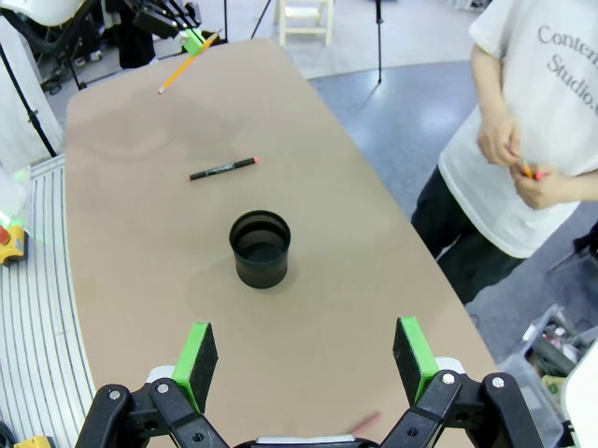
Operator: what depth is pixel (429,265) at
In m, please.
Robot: 0.559 meters.
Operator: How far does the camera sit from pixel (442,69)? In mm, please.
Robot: 2573 millimeters.
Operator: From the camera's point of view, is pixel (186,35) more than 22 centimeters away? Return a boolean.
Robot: True
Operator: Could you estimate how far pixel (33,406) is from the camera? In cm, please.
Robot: 48.0 centimeters.
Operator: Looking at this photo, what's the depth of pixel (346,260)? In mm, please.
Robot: 554 millimeters.
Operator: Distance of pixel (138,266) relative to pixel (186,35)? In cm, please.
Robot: 36.9 centimeters.
